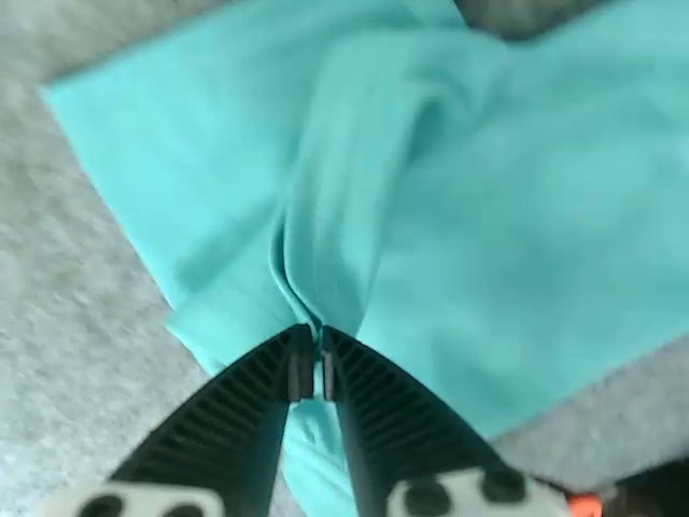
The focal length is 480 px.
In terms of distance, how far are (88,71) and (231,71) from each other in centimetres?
4.2

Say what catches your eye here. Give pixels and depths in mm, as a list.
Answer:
- teal shirt (431,194): 168 mm

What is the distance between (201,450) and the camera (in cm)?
8.7

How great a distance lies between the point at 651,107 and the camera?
161 mm

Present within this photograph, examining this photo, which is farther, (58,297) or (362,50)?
(58,297)

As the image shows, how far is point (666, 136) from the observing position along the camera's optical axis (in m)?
0.166

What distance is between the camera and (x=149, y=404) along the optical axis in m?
0.212

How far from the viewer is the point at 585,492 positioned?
266mm

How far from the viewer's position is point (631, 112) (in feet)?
0.530

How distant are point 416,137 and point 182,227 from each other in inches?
3.38

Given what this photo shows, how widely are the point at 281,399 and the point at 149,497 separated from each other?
0.134 ft

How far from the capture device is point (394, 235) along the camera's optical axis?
6.85 inches

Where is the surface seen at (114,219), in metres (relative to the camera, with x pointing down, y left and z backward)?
(-0.014, 0.078, -0.167)

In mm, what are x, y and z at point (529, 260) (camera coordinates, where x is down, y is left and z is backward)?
(0, -72, -188)

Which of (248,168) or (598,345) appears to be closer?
(248,168)

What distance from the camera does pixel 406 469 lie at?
0.278ft

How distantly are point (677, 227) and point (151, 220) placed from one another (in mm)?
195

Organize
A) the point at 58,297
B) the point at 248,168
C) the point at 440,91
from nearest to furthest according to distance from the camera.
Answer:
the point at 440,91 → the point at 248,168 → the point at 58,297
